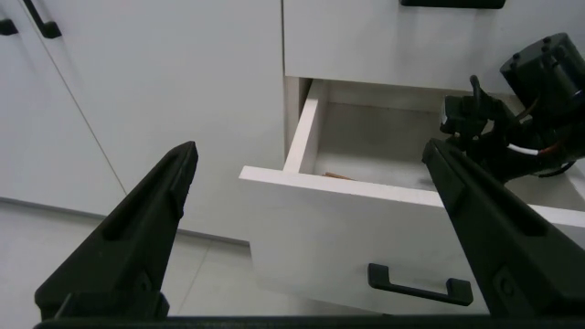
The camera is separated from the drawer at [366, 238] by 30 cm.
In this photo, of point [279, 122] and point [572, 263], the more distant one is point [279, 122].
The direct distance between the drawer at [366, 238] and point [171, 100] works out to 37 cm.
The distance from the camera to point [171, 100] comes out to 48 cm.
Comparing how far point [239, 114] and point [438, 228] are from the camera, the nearer is point [438, 228].
The straight-line distance between point [572, 263] and point [27, 275] is 108 cm.
The camera sees point [27, 275] at a depth of 79 cm.
